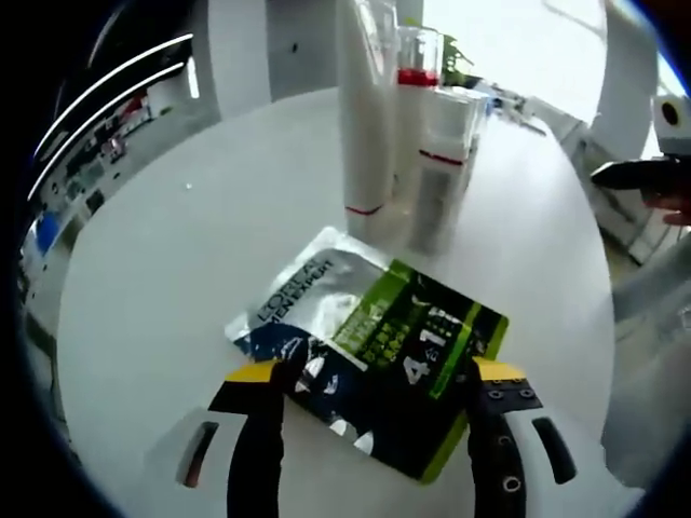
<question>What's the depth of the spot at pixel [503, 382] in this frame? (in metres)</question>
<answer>0.074</answer>
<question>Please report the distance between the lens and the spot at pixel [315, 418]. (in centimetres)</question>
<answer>10.1</answer>
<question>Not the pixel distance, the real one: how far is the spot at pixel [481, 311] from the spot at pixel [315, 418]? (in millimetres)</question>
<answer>123</answer>
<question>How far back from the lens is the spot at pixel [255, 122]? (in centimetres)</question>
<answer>49.6</answer>
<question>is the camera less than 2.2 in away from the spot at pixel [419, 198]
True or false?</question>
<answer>false</answer>
